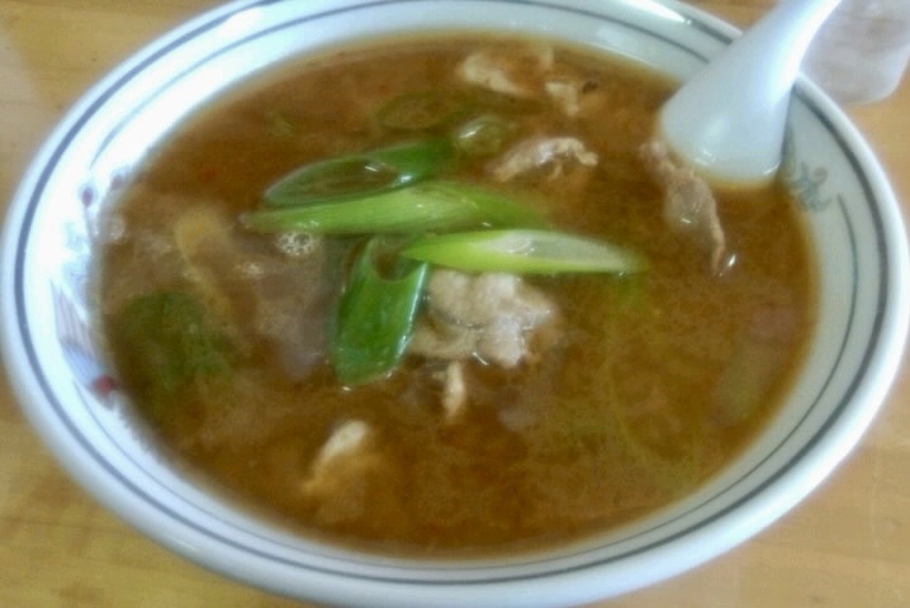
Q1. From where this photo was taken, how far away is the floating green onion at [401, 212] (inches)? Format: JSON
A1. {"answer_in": 12.8}

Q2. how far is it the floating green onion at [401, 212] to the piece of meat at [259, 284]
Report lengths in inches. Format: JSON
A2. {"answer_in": 1.4}

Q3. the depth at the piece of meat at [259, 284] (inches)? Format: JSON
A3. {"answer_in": 12.6}

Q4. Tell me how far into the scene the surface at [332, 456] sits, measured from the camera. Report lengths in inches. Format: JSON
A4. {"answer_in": 11.5}

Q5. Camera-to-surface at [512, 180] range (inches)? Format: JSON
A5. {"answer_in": 13.5}

